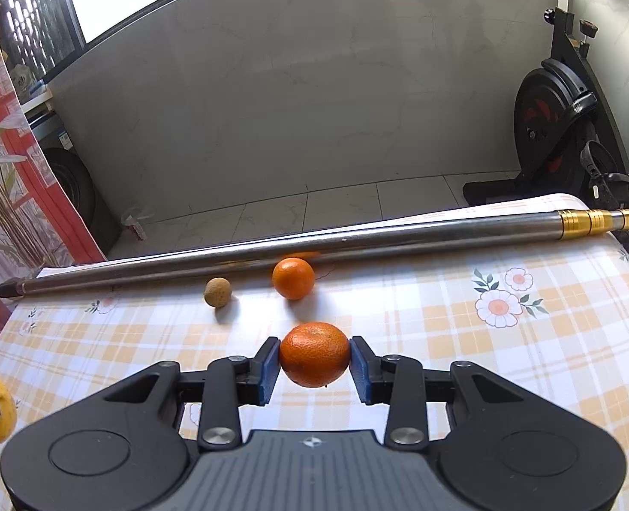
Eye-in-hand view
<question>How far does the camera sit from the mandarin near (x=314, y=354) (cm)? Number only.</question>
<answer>12.7</answer>
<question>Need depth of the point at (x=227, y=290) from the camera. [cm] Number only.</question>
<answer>29.1</answer>
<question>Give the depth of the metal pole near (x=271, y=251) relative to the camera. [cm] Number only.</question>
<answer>30.8</answer>
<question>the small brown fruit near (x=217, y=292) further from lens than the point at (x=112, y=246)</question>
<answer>No.</answer>
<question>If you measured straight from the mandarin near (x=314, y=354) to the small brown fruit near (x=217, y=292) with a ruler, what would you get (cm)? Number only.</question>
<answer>18.3</answer>
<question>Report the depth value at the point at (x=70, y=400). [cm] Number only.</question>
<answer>23.7</answer>
